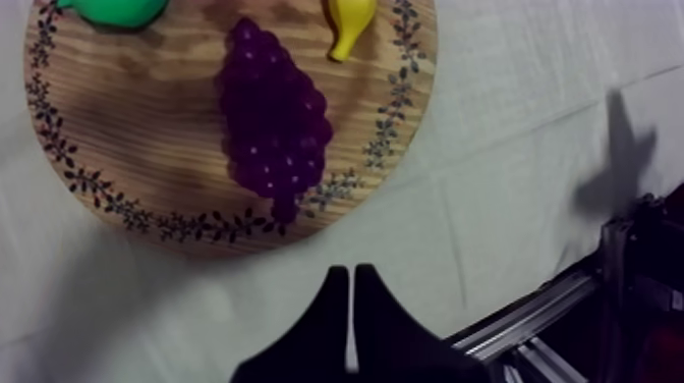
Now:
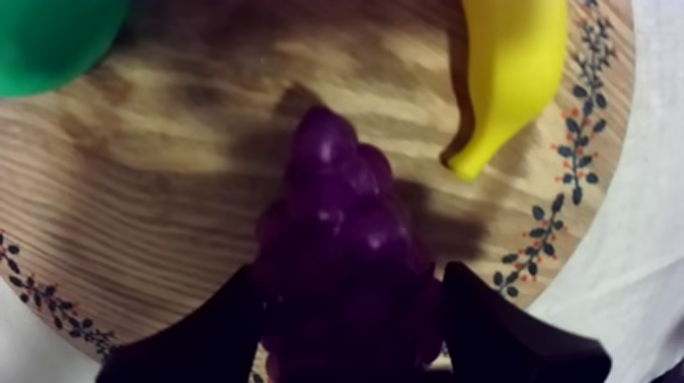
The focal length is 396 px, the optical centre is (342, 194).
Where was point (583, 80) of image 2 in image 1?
[398, 4]
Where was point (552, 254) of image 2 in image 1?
[411, 105]
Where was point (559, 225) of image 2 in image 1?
[409, 86]
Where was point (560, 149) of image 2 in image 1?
[394, 41]
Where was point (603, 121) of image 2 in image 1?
[418, 23]
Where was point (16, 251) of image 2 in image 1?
[75, 150]
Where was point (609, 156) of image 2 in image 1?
[429, 42]
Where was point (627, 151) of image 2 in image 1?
[450, 44]
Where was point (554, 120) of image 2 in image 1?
[385, 27]
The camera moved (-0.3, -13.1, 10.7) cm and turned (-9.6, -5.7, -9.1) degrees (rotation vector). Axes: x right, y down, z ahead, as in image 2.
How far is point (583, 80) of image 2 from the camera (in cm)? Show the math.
In image 1: (398, 4)
Lens distortion: too large to triangulate
Depth by eye: about 13.3 cm
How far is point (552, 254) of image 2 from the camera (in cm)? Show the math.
In image 1: (411, 105)
Lens distortion: too large to triangulate
Depth by eye: about 16.3 cm
